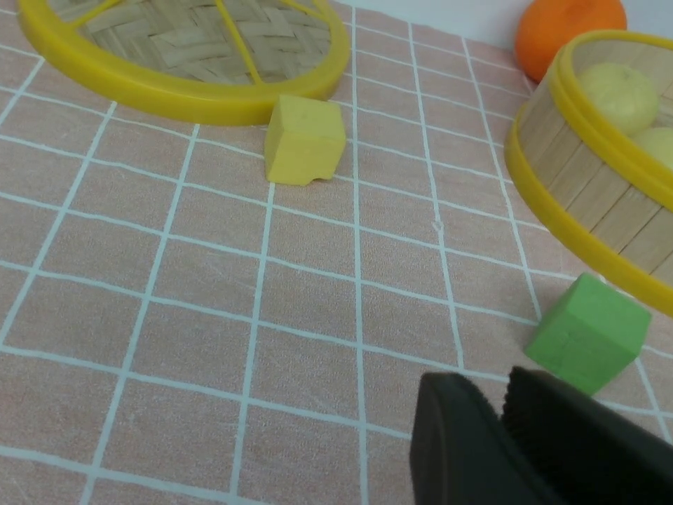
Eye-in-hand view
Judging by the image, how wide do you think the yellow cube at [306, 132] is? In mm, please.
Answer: 42 millimeters.
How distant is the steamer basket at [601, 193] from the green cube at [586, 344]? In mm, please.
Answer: 105 millimeters.
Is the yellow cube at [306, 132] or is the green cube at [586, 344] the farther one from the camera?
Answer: The yellow cube.
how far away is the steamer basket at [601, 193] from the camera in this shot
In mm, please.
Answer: 344 millimeters.
